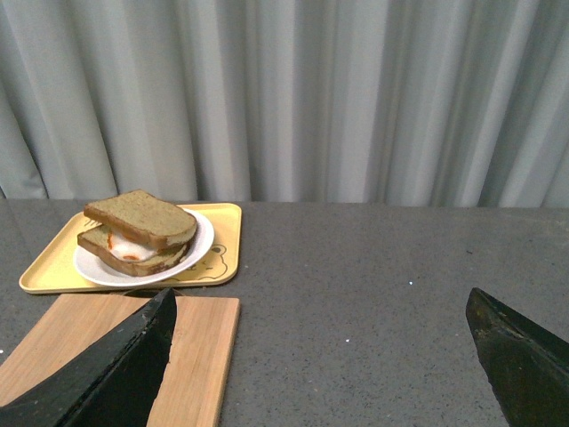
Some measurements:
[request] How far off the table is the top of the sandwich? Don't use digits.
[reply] Ten centimetres.
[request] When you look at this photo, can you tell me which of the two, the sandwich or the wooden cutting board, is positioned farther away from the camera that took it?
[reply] The sandwich.
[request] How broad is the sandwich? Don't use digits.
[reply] Sixteen centimetres.
